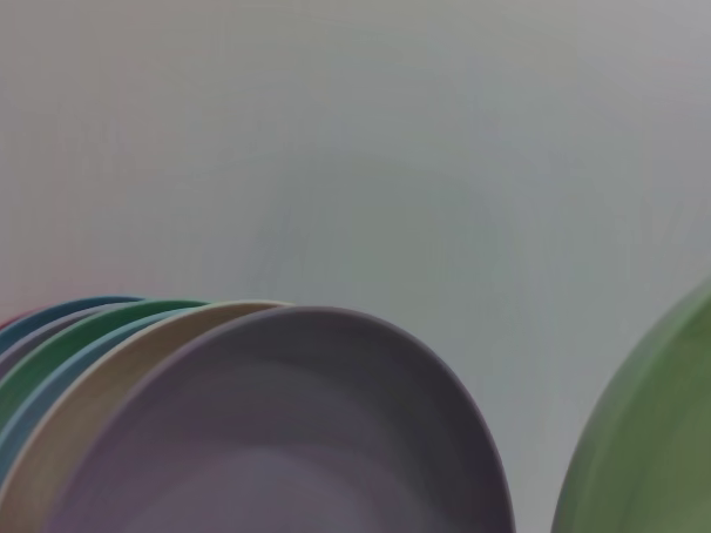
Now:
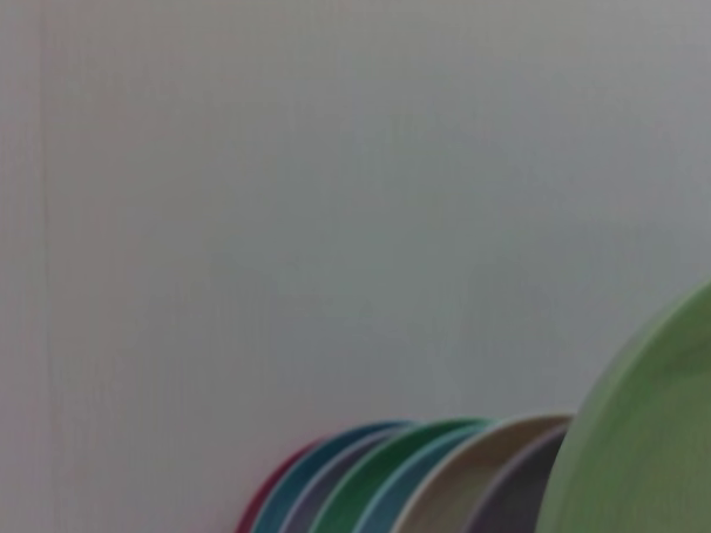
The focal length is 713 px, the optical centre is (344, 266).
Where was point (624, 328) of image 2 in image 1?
[399, 267]
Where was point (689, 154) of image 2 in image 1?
[503, 120]
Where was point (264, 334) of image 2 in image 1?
[23, 181]
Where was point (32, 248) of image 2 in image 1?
out of view
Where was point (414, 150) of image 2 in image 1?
[241, 33]
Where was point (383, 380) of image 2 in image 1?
[147, 264]
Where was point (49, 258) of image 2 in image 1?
out of view
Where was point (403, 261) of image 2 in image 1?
[200, 145]
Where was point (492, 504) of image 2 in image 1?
[168, 371]
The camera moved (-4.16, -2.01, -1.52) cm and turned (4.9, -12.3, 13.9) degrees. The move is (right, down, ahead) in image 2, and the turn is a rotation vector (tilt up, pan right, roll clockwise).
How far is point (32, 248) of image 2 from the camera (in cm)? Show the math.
Match in image 1: out of view, so can't triangulate
Depth by eye ≈ 42.4 cm
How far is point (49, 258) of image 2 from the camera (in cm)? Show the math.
Match in image 1: out of view, so can't triangulate
Depth by eye ≈ 42.5 cm
